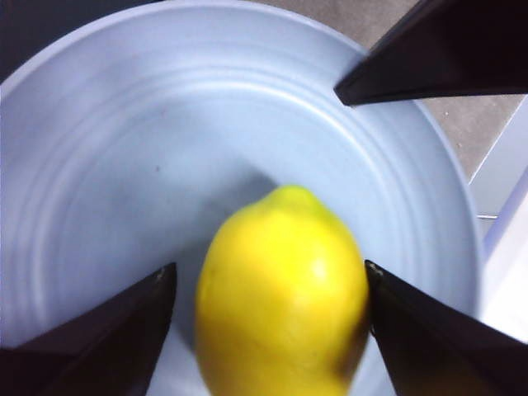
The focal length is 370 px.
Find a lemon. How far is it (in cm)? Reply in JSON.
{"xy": [283, 292], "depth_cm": 9.0}
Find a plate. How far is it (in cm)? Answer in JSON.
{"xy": [157, 120], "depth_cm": 14.3}
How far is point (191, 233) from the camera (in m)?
0.144
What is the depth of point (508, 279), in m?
0.300
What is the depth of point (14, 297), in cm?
11.7
